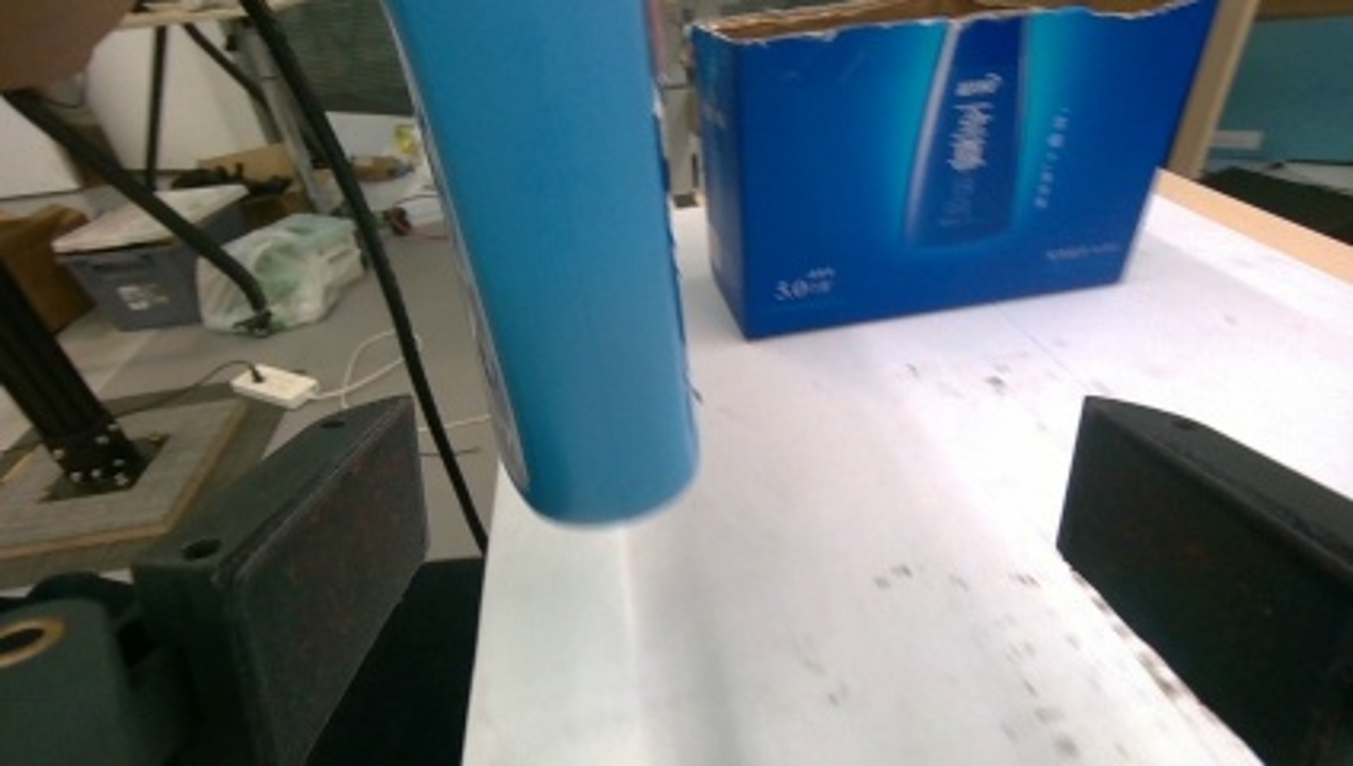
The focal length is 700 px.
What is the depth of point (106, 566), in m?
1.217
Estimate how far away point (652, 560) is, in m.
0.283
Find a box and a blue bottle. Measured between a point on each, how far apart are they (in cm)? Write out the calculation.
Box: pixel (936, 135), depth ≈ 36.0 cm
Blue bottle: pixel (528, 71), depth ≈ 9.3 cm
Offset in the image plane ≈ 17.8 cm
Depth offset = 36.0 - 9.3 = 26.7 cm
Straight-line distance = √(offset in the image plane² + depth offset²) = √(17.8² + 26.7²) = 32.1 cm
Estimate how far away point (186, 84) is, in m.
2.914
